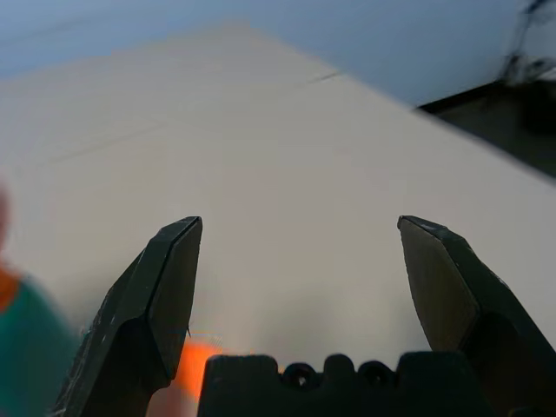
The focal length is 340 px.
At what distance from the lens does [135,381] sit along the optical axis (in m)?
0.081

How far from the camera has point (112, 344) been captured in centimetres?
7.3

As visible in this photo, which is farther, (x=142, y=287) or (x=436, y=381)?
(x=142, y=287)

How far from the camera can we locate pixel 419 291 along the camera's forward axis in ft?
0.350

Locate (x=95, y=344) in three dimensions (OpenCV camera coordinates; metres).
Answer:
(-0.038, 0.029, 0.073)

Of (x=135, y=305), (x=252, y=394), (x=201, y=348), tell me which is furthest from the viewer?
(x=201, y=348)

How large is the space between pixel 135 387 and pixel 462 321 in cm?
8.0

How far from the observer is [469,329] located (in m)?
0.079

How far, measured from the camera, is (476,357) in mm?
81

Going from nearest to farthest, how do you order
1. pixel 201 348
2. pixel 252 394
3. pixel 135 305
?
pixel 252 394
pixel 135 305
pixel 201 348

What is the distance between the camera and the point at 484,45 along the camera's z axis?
178.7cm

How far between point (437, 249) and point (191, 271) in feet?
0.254

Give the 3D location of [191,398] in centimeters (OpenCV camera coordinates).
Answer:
(-4.2, 10.0, 17.9)

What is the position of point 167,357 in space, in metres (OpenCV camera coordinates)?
(-0.028, 0.039, 0.090)

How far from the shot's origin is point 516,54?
1.863 metres

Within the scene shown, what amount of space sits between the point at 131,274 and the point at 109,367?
0.027 m

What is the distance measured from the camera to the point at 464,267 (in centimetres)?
8.6

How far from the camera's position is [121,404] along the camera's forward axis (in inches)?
2.92

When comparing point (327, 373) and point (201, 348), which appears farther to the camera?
point (201, 348)

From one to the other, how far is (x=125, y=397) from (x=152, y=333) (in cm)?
1.4

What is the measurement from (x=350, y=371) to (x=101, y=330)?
54mm

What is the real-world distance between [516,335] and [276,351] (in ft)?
0.465

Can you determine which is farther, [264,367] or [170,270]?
[170,270]
